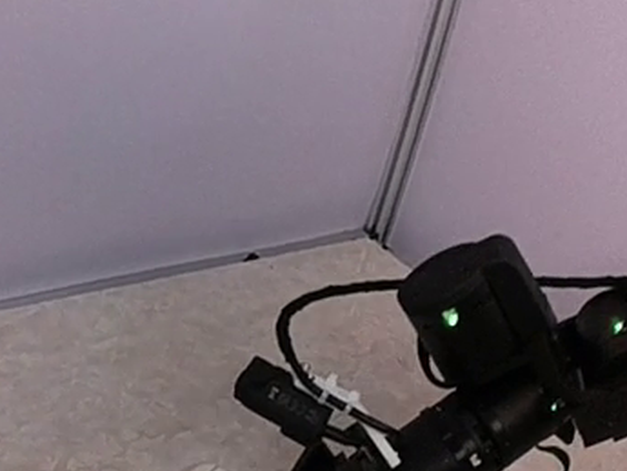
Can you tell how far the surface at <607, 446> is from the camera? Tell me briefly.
Estimated at 64.0cm.
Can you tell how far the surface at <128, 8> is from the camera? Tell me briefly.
Estimated at 57.0cm.
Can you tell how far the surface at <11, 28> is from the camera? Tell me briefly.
Estimated at 50.1cm.
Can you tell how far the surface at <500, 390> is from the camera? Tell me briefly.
Estimated at 33.9cm.
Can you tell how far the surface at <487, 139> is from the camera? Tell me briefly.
Estimated at 86.1cm.
